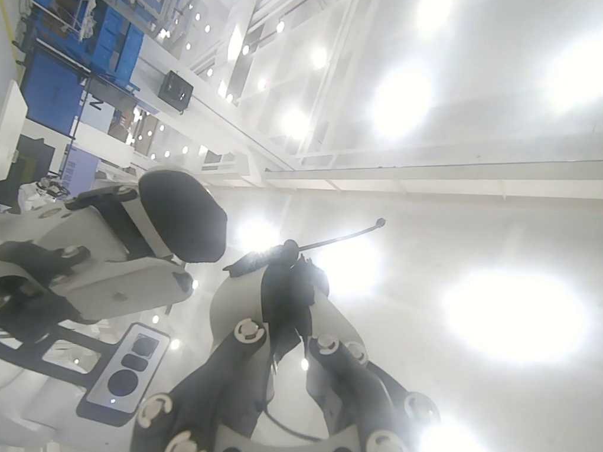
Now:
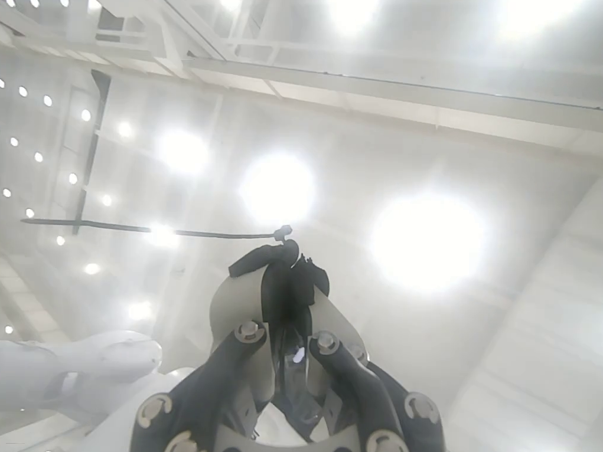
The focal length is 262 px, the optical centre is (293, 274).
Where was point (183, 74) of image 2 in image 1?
[261, 184]
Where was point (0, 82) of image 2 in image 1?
hidden
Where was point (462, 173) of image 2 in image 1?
[547, 239]
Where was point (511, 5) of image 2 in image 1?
[562, 85]
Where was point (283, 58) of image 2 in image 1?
[342, 161]
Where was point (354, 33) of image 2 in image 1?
[403, 134]
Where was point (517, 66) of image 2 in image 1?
[586, 132]
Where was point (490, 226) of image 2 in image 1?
out of view
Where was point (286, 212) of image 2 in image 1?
[349, 288]
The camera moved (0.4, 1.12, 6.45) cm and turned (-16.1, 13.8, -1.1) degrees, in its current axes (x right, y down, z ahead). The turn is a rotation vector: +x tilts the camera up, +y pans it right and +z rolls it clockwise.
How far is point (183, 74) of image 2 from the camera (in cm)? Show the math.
In image 1: (261, 184)
Lens distortion: small
Corrected for the turn = (261, 184) rotated by (16.1, -13.8, 1.1) degrees = (185, 78)
Disparity in y = 78 - 74 = 4 px, too small to triangulate
Depth by eye: about 474.9 cm
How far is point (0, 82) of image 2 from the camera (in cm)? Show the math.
In image 1: hidden, so can't triangulate
Depth by eye: about 535.3 cm
